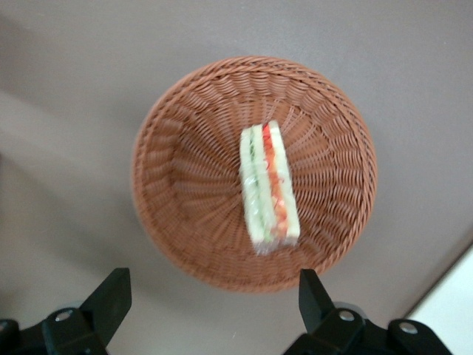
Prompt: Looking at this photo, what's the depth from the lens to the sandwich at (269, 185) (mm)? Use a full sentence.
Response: In this image, the depth of the sandwich at (269, 185) is roughly 298 millimeters.

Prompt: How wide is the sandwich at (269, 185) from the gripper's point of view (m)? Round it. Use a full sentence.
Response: In reality, the sandwich at (269, 185) is 0.05 meters wide.

